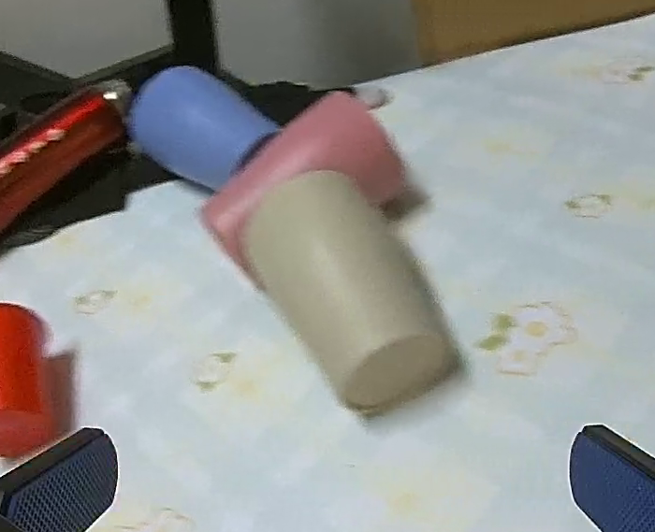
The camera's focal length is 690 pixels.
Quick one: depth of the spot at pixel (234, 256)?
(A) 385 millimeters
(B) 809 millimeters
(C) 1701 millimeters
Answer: (A) 385 millimeters
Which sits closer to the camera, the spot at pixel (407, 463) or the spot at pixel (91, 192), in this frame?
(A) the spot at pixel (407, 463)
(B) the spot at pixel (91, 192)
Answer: (A) the spot at pixel (407, 463)
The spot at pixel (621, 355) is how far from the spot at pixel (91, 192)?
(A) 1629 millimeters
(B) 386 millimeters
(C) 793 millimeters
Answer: (B) 386 millimeters
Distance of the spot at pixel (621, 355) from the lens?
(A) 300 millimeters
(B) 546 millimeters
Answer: (A) 300 millimeters
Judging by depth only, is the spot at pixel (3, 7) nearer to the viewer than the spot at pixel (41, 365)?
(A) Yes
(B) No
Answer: (B) No
